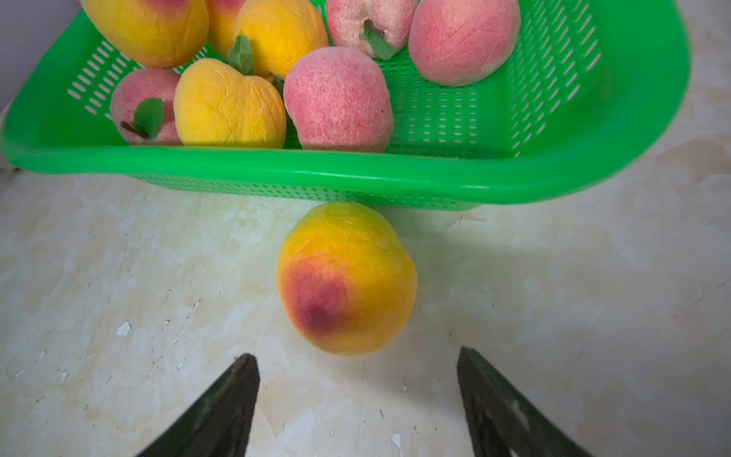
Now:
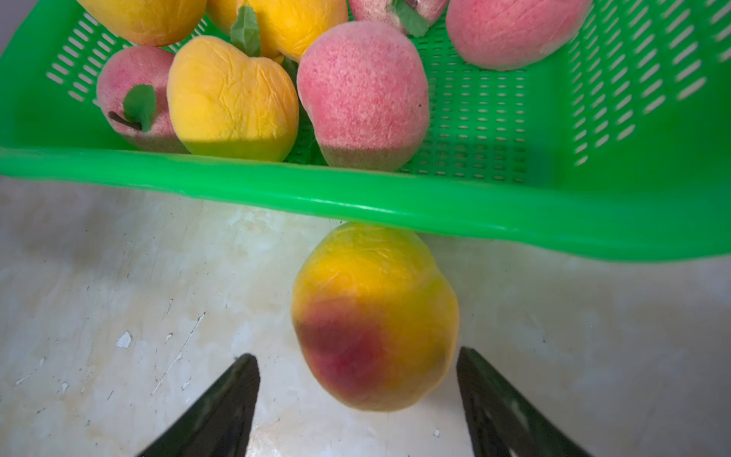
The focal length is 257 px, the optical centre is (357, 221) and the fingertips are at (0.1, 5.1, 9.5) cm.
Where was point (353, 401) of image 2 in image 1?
[326, 340]
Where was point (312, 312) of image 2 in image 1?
[292, 270]
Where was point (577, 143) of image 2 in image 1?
[514, 141]
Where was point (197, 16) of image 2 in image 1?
[199, 44]
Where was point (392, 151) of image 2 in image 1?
[361, 147]
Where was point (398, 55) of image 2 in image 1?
[363, 72]
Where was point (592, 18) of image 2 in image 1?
[519, 45]
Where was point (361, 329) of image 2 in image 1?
[331, 279]
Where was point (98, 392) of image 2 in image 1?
[97, 377]
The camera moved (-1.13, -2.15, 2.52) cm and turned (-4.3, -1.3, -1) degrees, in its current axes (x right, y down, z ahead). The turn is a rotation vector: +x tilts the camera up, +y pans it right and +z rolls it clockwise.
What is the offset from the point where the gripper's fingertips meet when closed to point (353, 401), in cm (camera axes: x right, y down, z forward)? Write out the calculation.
In image 1: (326, 340)
Lens distortion: small
With the camera's turn undone = (326, 340) rotated by (4.3, 1.3, 1) degrees = (331, 317)
Disparity in y = 317 − 401 = -84 px
Pixels from centre = 317 − 221 = 96 px
Depth = (focal length × move down − pixels from centre × move ahead) / disparity = (257 × (-2.15) − 96 × 2.52) / (-84) = (-552.55 − 241.92) / (-84) = -794.47 / (-84) = 9.5 cm
Right of the camera ≈ -0.1 cm
Down from the camera ≈ 6.2 cm
From the fingertips = (right, down, depth) − fingertips = (-0.1, 6.2, 9.5) − (0.1, 5.1, 9.5) = (-0.2, 1.1, 0.0) cm
Between the fingers? yes
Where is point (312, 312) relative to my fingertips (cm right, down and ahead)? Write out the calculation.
In image 1: (292, 270)
Lens distortion: small
With the camera's turn undone = (292, 270) rotated by (4.3, 1.3, 1) degrees = (298, 249)
Disparity in y = 249 − 312 = -63 px
Pixels from centre = 249 − 221 = 28 px
Depth = (focal length × move down − pixels from centre × move ahead) / disparity = (257 × (-2.15) − 28 × 2.52) / (-63) = (-552.55 − 70.56) / (-63) = -623.11 / (-63) = 9.9 cm
Right of the camera ≈ -1.8 cm
Down from the camera ≈ 3.3 cm
From the fingertips = (right, down, depth) − fingertips = (-1.8, 3.3, 9.9) − (0.1, 5.1, 9.5) = (-1.9, -1.8, 0.4) cm
Between the fingers? maybe
